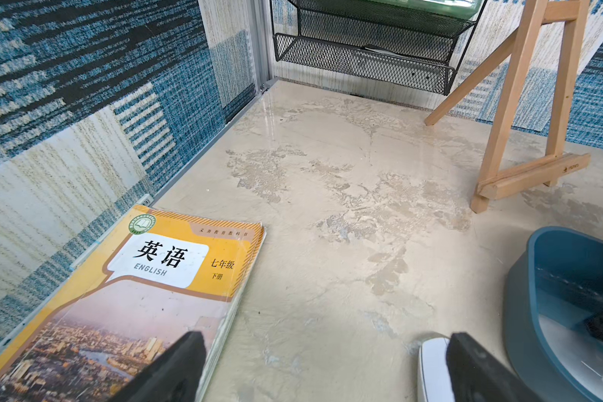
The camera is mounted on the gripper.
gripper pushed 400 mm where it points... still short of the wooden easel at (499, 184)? No
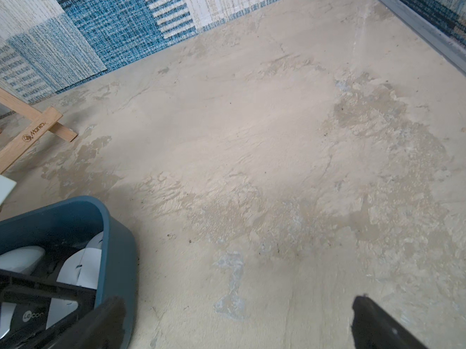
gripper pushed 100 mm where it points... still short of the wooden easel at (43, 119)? Yes
